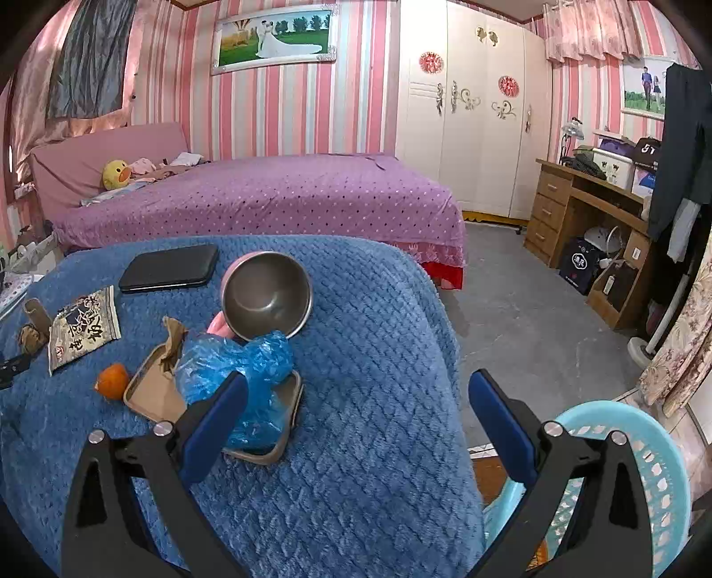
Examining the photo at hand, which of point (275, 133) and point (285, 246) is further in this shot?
point (275, 133)

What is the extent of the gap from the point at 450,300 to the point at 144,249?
3.856ft

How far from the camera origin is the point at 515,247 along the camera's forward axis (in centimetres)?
187.8

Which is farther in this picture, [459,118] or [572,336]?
[459,118]

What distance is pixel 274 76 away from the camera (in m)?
2.036

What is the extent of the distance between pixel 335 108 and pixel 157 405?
2.871 metres

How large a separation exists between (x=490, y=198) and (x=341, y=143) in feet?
5.112

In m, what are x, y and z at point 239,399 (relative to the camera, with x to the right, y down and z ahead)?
(-0.048, 0.044, 0.099)

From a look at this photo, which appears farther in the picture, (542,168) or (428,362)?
(542,168)

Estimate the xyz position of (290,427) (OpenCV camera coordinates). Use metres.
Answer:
(-0.043, 0.088, 0.159)

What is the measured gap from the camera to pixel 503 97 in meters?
1.714

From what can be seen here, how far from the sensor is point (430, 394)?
19.2 cm

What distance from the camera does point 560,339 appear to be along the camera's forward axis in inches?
38.29

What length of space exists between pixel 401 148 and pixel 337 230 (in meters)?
1.502

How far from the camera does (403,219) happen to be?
91.3cm

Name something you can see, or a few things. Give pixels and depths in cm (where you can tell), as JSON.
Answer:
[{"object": "shallow tray", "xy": [156, 396], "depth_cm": 16.4}, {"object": "purple bed", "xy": [267, 196], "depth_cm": 87.8}, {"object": "pink mug", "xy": [267, 296], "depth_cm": 26.8}, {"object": "light blue plastic basket", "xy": [671, 459]}, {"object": "orange peel", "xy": [112, 380]}]

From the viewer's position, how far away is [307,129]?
94.27 inches

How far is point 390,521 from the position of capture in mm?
110
